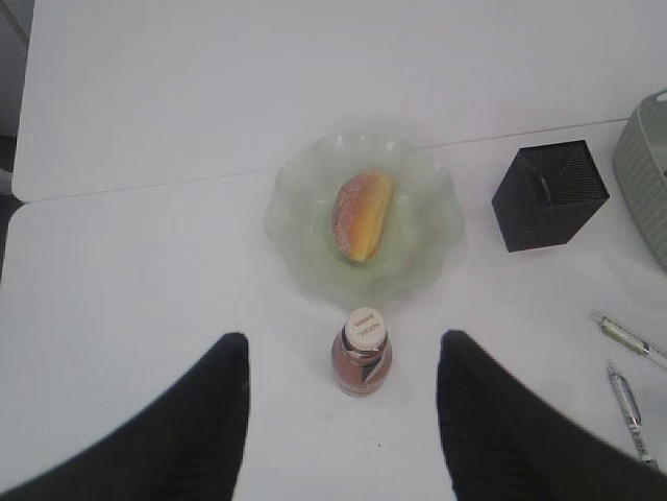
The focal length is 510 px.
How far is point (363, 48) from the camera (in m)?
0.749
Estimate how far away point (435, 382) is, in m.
0.536
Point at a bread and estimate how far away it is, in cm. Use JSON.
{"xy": [363, 214], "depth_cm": 55.8}
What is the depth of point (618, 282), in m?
0.582
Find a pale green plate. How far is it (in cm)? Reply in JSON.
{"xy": [301, 210], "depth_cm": 60.5}
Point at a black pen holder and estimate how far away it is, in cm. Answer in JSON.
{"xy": [549, 196], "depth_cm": 51.0}
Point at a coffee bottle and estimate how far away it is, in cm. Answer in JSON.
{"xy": [363, 352], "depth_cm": 40.4}
